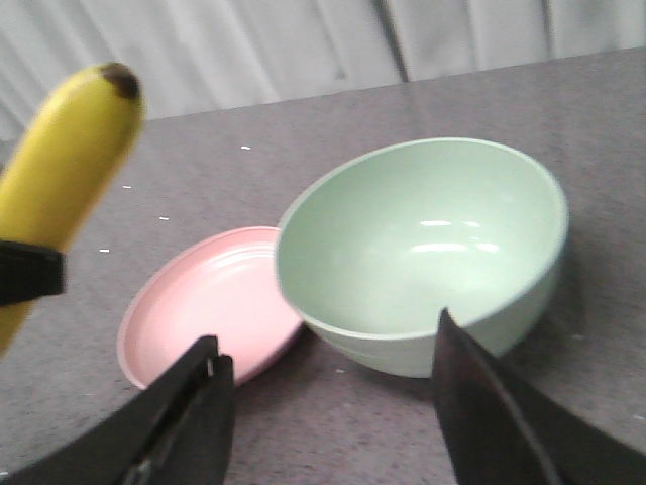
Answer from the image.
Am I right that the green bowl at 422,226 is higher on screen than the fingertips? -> Yes.
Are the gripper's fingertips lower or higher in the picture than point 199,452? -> Higher.
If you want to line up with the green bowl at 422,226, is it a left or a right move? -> Right.
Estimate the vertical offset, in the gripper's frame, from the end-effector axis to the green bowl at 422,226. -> 77mm down.
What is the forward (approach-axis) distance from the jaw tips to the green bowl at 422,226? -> 307mm.
